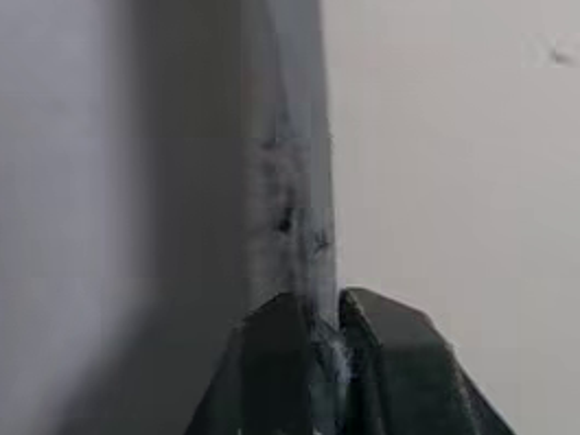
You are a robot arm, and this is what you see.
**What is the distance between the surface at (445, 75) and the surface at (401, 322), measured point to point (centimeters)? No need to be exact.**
About 5cm.

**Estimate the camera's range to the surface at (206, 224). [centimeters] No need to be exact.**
About 11cm.

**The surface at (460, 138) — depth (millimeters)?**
About 115mm.

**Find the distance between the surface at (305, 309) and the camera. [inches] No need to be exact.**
About 3in.

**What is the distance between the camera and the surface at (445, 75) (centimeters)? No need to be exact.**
About 12cm.

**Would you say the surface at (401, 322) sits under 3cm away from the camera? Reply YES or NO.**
NO.

